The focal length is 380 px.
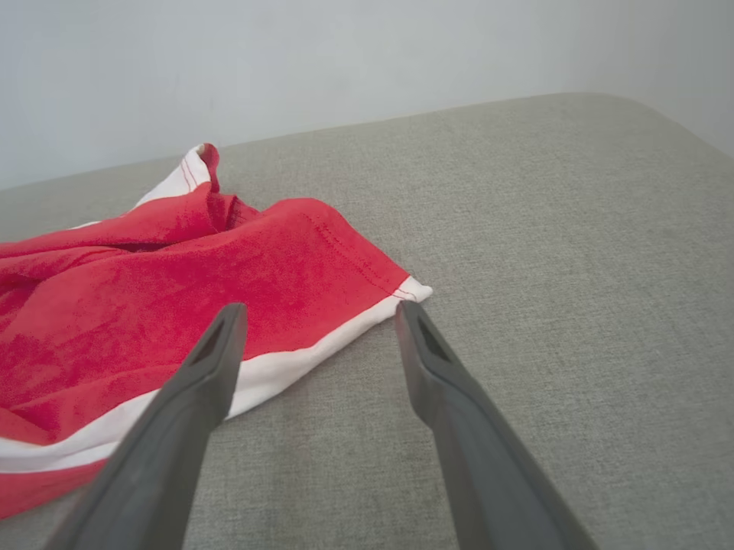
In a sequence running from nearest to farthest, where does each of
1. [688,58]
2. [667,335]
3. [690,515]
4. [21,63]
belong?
[690,515] < [667,335] < [21,63] < [688,58]

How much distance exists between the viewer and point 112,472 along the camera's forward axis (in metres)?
0.056

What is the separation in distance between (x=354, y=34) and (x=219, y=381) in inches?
19.69

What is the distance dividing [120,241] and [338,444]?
0.523ft

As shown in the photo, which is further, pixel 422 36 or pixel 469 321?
pixel 422 36

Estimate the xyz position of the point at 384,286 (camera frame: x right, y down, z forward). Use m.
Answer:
(0.009, 0.006, 0.196)

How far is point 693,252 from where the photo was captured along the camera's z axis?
0.220 metres

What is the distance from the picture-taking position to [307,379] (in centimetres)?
17.3

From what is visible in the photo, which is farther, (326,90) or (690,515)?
(326,90)

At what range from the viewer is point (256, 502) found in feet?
0.453

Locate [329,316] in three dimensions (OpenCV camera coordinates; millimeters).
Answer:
(-19, 21, 185)

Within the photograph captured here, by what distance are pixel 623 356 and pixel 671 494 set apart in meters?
0.059

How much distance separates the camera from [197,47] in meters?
0.457

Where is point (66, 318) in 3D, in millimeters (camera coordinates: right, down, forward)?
(-150, 21, 170)

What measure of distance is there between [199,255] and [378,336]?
97mm

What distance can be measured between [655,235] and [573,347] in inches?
4.16

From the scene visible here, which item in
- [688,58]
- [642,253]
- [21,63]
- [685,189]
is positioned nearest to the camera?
[642,253]

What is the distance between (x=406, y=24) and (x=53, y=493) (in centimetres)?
54.5

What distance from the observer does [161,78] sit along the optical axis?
47.0 cm

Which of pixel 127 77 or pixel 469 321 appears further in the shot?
pixel 127 77

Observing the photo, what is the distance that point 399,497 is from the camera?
0.138 metres

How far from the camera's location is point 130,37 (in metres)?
0.439

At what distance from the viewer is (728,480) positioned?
5.45 inches
